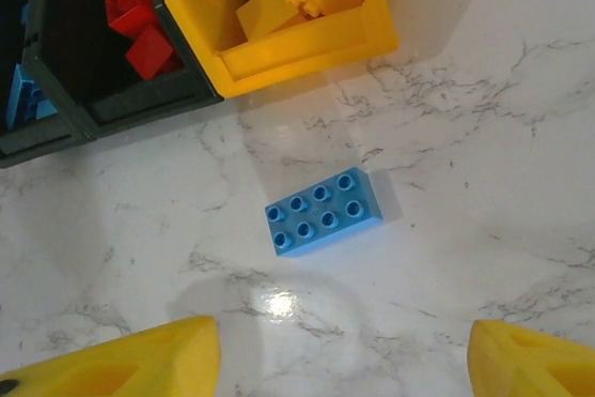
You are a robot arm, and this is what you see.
- To push the blue lego at x=338, y=207 toward the red lego at x=129, y=0, should I put my hand on the left or right side of the blue lego at x=338, y=207, as seen from the camera?
(1) right
(2) left
- 1
- To slide the red lego at x=129, y=0 toward the centre of the photo, which side of it should I push, left or right?
(1) left
(2) right
- 1
